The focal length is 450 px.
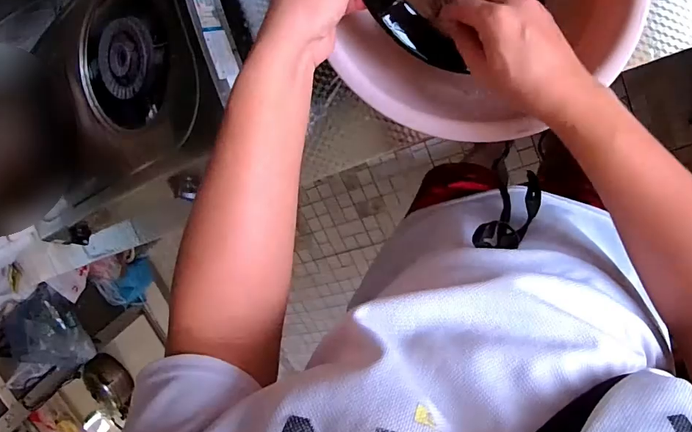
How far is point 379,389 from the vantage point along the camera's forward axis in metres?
0.23

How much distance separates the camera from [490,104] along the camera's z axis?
42.0 centimetres

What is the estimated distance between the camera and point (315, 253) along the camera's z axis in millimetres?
1642

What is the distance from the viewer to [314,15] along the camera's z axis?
30.1 centimetres

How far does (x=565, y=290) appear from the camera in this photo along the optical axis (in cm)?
27.7

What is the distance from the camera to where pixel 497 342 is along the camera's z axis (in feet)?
0.83

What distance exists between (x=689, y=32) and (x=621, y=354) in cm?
39.1

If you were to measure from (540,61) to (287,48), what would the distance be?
183mm

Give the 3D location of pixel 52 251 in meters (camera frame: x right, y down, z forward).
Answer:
(-0.843, 0.132, 1.089)

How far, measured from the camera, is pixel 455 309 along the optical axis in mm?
281

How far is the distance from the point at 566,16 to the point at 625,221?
27.0 cm

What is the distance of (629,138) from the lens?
27.0 centimetres

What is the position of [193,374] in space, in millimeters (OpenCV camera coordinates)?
(-109, 112, 291)

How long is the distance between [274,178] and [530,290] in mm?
197

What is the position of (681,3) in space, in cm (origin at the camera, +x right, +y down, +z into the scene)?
(37.4, -23.5, 36.5)

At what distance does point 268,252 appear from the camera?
341 mm
